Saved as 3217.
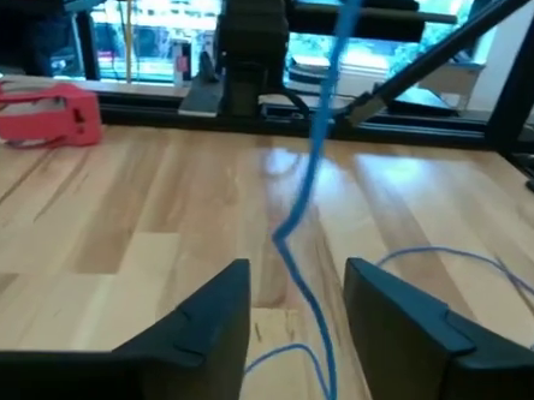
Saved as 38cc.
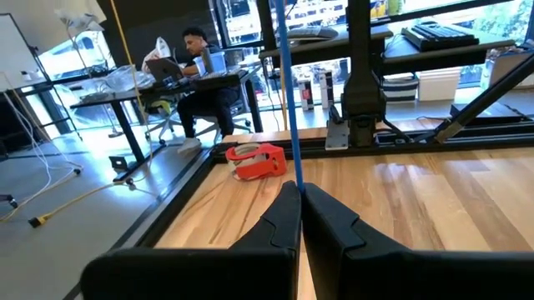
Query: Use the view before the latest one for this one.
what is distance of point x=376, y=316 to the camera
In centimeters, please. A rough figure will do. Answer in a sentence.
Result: That's 8cm.
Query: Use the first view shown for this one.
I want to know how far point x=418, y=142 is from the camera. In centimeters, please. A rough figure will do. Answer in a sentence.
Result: I'd say 55cm.
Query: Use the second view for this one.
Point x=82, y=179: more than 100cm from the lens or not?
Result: yes
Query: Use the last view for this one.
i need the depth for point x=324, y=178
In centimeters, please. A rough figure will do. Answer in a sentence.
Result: The camera is 45cm from point x=324, y=178.
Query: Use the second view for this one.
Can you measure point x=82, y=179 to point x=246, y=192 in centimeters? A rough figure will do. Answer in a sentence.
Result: It comes to 247cm.
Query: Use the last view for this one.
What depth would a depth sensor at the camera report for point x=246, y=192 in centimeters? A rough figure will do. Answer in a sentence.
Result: Its depth is about 45cm.
